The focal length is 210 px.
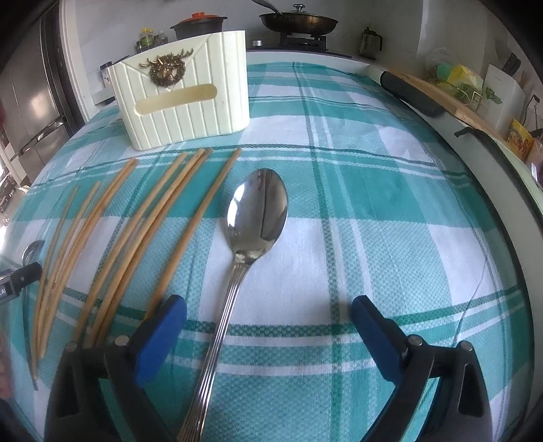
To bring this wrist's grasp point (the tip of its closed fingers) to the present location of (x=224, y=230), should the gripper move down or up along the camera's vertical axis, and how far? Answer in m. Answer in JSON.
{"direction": "up", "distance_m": 0.040}

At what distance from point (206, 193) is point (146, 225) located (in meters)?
0.056

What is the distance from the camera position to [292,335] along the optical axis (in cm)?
10.3

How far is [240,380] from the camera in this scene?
89 millimetres

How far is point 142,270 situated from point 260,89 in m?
0.368

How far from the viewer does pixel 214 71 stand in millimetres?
154

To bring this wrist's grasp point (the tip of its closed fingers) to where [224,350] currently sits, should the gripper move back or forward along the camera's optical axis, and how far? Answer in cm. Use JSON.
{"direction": "back", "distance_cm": 3.1}

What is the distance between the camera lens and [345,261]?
0.419 ft

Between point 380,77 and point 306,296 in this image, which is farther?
point 380,77

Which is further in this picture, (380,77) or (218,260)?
(380,77)

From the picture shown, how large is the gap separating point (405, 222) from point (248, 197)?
0.416 feet

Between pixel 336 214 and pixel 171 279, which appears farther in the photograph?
pixel 336 214

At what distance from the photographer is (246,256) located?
0.127m

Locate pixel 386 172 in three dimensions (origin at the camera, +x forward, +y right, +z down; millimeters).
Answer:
(180, 120, -64)

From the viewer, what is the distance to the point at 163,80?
0.147 metres

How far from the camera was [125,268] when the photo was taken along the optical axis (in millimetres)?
122

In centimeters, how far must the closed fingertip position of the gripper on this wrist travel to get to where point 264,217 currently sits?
4.8

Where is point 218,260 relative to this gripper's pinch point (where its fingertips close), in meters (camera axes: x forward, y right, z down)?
(0.001, -0.033, -0.021)

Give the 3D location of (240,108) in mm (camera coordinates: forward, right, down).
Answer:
(202, -31, -142)

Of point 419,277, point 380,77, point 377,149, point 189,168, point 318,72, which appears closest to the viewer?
point 419,277

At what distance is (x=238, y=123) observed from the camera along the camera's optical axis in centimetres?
21.5

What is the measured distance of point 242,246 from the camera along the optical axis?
0.128 m

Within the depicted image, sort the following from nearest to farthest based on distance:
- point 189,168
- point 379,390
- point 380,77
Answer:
point 379,390
point 189,168
point 380,77

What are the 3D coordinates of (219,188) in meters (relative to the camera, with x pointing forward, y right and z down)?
(0.166, -0.040, -0.039)

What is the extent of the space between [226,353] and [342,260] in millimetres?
90

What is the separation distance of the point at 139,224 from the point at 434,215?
26.0 centimetres

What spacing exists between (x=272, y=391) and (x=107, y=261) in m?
0.145
